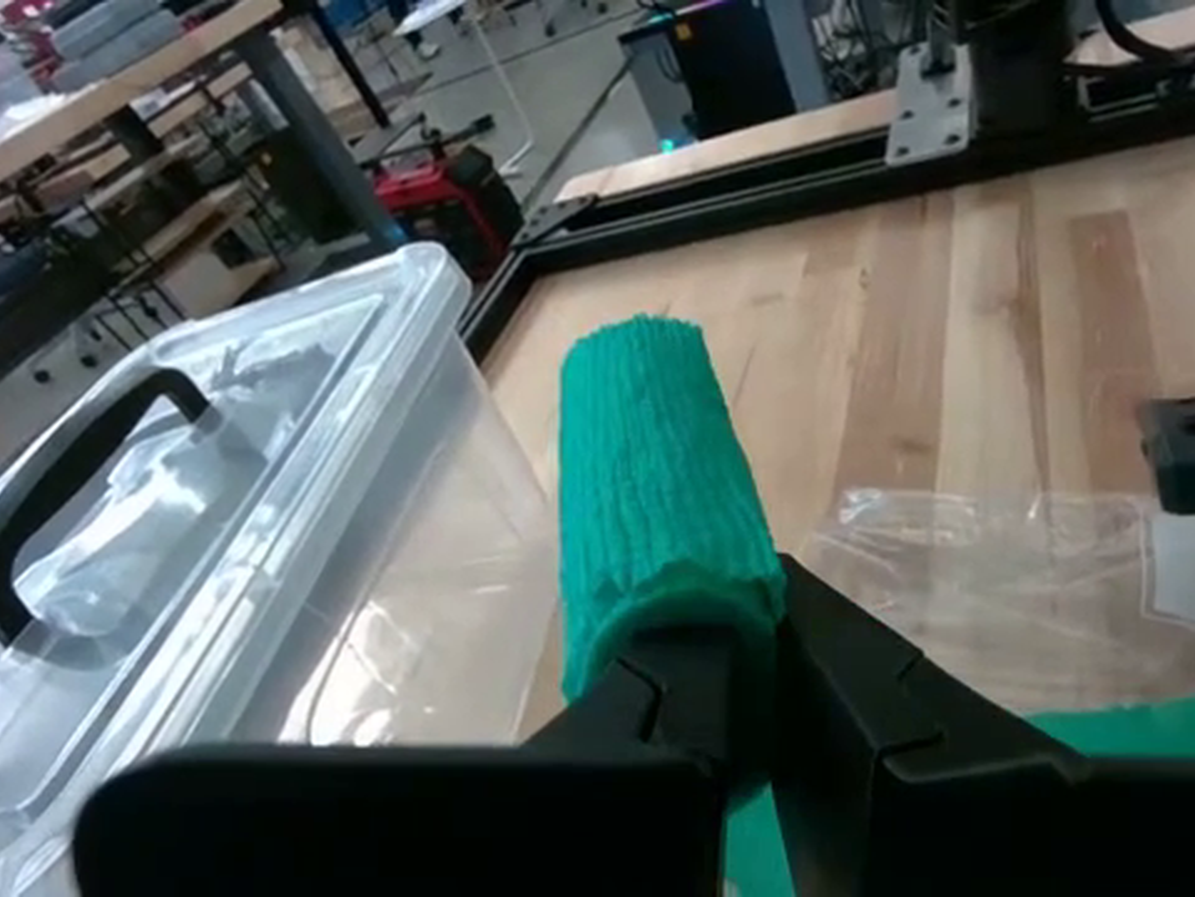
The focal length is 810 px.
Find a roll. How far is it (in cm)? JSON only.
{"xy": [648, 487], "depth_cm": 9.8}
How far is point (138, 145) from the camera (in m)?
2.274
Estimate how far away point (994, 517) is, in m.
0.321
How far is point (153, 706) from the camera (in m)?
0.191
